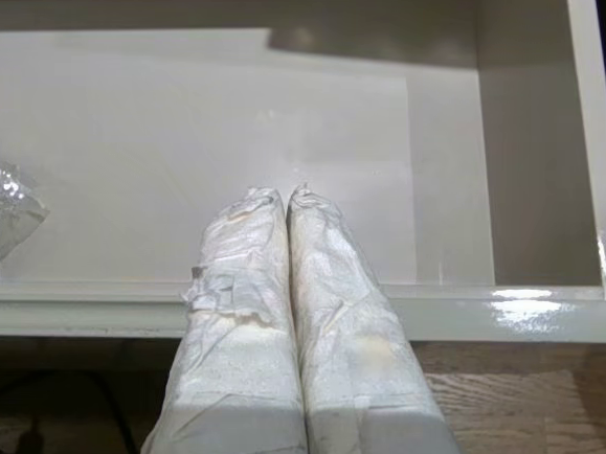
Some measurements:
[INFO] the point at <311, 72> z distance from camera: 21.0 inches.
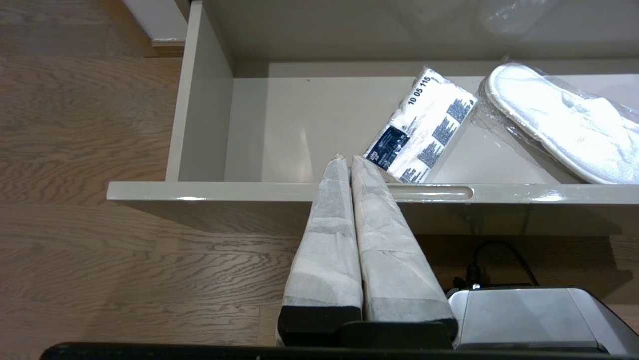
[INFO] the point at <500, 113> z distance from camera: 20.2 inches.
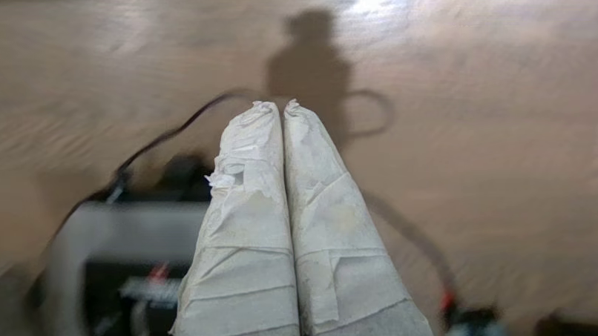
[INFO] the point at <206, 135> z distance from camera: 36.0 inches.
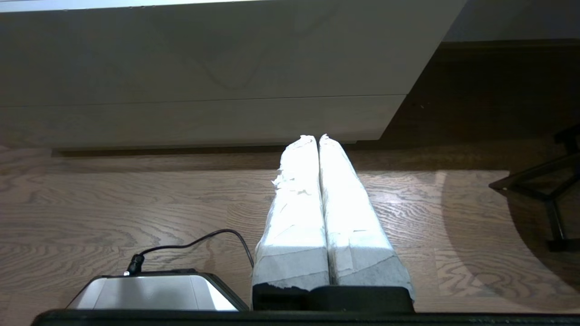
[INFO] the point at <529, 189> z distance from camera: 32.6 inches.
